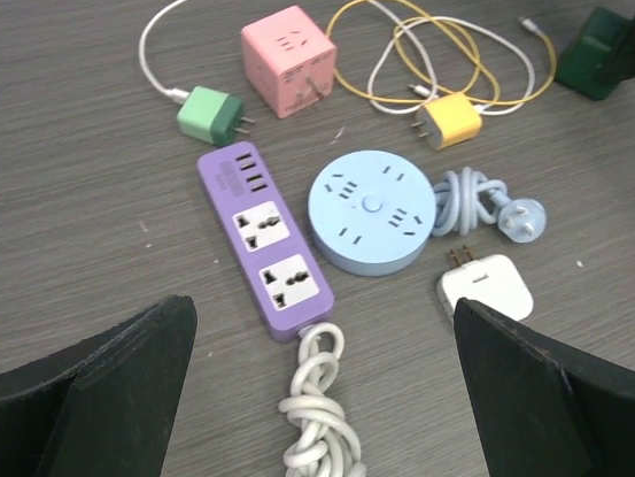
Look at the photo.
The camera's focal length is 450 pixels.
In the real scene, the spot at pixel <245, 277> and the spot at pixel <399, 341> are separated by 5.1 in, point to point.
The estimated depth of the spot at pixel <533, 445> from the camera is 3.5 in.
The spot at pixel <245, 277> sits 14.0 in from the camera.
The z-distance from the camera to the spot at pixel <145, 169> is 15.3 in.
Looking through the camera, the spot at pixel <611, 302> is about 14.3 in away.
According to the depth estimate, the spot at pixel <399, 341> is 13.4 in from the camera.
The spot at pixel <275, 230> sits 13.3 in from the camera.
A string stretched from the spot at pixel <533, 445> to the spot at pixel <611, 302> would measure 13.4 in.
